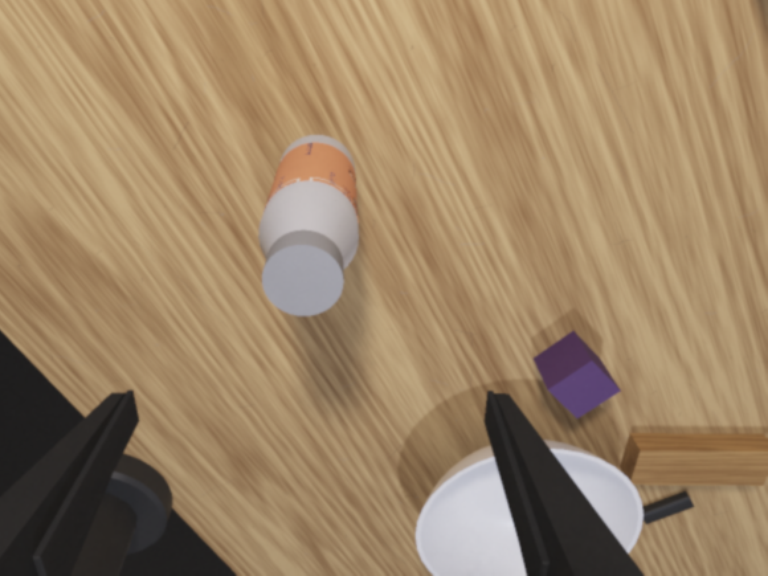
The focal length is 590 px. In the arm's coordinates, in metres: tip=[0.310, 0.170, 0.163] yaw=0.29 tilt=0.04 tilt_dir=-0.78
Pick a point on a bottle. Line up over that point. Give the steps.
Bottle: at (309, 225)
Where the gripper would land: (332, 124)
Gap right in the picture ≈ -0.008 m
Gap up in the picture ≈ -0.012 m
Picture right, in the arm's axes = (cos(yaw), sin(yaw)) = (cos(0.29), sin(0.29)) = (0.958, 0.286)
Picture up, in the arm's axes = (-sin(yaw), cos(yaw)) = (-0.286, 0.958)
Move = gap right × picture right + gap up × picture up = -0.008 × (0.958, 0.286) + (-0.012) × (-0.286, 0.958) = (-0.004, -0.014) m
Goal = tip + move = (0.310, 0.170) + (-0.004, -0.014) = (0.306, 0.156) m
Distance to move = √((-0.004)² + (-0.014)²) = 0.015 m
Lined up to begin with (within 0.02 m)? 0.015 < 0.02, so yes
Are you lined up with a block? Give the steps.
Block: at (575, 375)
Where the gripper would land: (332, 124)
Gap right in the picture ≈ 0.142 m
Gap up in the picture ≈ -0.145 m
Picture right, in the arm's axes = (cos(yaw), sin(yaw)) = (cos(0.29), sin(0.29)) = (0.958, 0.286)
Picture up, in the arm's axes = (-sin(yaw), cos(yaw)) = (-0.286, 0.958)
Move = gap right × picture right + gap up × picture up = 0.142 × (0.958, 0.286) + (-0.145) × (-0.286, 0.958) = (0.178, -0.098) m
Goal = tip + move = (0.310, 0.170) + (0.178, -0.098) = (0.488, 0.072) m
Distance to move = √(0.178² + (-0.098)²) = 0.203 m
Lined up (within 0.02 m)? 0.203 ≥ 0.02, so no
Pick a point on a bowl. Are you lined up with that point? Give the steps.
Bowl: at (483, 522)
Where the gripper would land: (332, 124)
Gap right in the picture ≈ 0.108 m
Gap up in the picture ≈ -0.306 m
Picture right, in the arm's axes = (cos(yaw), sin(yaw)) = (cos(0.29), sin(0.29)) = (0.958, 0.286)
Picture up, in the arm's axes = (-sin(yaw), cos(yaw)) = (-0.286, 0.958)
Move = gap right × picture right + gap up × picture up = 0.108 × (0.958, 0.286) + (-0.306) × (-0.286, 0.958) = (0.191, -0.262) m
Goal = tip + move = (0.310, 0.170) + (0.191, -0.262) = (0.501, -0.092) m
Distance to move = √(0.191² + (-0.262)²) = 0.324 m
Lined up (within 0.02 m)? 0.324 ≥ 0.02, so no
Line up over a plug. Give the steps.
Plug: at (666, 507)
Where the gripper would land: (332, 124)
Gap right in the picture ≈ 0.242 m
Gap up in the picture ≈ -0.288 m
Picture right, in the arm's axes = (cos(yaw), sin(yaw)) = (cos(0.29), sin(0.29)) = (0.958, 0.286)
Picture up, in the arm's axes = (-sin(yaw), cos(yaw)) = (-0.286, 0.958)
Move = gap right × picture right + gap up × picture up = 0.242 × (0.958, 0.286) + (-0.288) × (-0.286, 0.958) = (0.314, -0.207) m
Goal = tip + move = (0.310, 0.170) + (0.314, -0.207) = (0.624, -0.037) m
Distance to move = √(0.314² + (-0.207)²) = 0.376 m
Lined up to begin with (within 0.02 m)? 0.376 ≥ 0.02, so no
